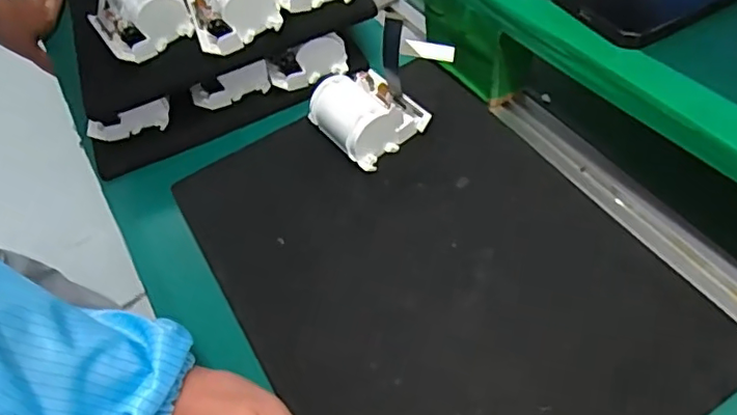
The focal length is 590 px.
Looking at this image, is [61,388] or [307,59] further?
[307,59]

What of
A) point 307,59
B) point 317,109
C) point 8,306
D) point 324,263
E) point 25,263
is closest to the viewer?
point 8,306

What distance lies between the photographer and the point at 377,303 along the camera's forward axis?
390mm

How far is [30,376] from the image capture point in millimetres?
286

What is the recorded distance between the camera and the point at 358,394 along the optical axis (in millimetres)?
351

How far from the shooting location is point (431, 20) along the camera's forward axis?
502mm

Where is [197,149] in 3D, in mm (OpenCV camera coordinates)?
(-150, -51, 520)

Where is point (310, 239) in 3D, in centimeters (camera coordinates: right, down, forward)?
(-4.2, 2.3, 42.9)

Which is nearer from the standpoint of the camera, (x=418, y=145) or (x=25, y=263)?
(x=418, y=145)

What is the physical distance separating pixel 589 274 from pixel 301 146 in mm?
242

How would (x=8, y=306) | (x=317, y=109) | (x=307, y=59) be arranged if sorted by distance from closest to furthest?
(x=8, y=306)
(x=317, y=109)
(x=307, y=59)

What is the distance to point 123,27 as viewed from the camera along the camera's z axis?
0.477 meters

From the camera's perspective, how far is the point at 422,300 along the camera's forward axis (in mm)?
386

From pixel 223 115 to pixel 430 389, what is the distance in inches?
12.19

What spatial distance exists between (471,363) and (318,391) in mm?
93

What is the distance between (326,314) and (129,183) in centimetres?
22.2

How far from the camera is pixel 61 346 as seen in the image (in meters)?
0.307

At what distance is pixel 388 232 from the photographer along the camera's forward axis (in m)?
0.423

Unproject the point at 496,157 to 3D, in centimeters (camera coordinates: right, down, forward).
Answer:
(9.7, -3.8, 44.9)

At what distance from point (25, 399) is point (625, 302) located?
33.1cm

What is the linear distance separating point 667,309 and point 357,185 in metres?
0.225

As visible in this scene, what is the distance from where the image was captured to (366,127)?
440 mm

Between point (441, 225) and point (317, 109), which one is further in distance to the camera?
point (317, 109)
